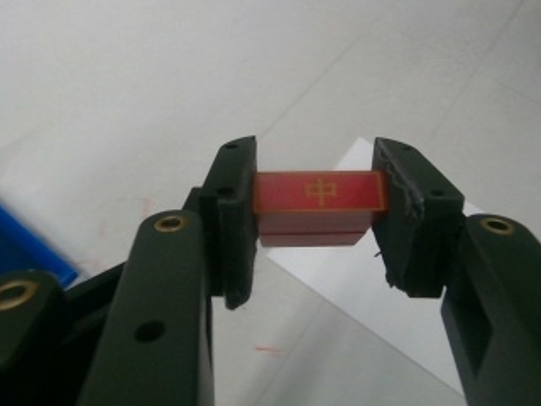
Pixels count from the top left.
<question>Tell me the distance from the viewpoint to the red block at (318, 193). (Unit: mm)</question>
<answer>Estimated at 99 millimeters.</answer>
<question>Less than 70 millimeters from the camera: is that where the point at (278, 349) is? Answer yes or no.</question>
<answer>no</answer>
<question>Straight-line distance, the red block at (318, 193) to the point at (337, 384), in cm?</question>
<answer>11.9 centimeters</answer>
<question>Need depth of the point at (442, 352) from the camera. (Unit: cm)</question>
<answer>Roughly 18.2 centimeters.</answer>
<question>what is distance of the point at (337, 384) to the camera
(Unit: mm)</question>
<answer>Its depth is about 174 millimeters.</answer>
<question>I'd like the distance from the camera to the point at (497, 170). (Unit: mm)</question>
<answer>I'd say 239 millimeters.</answer>
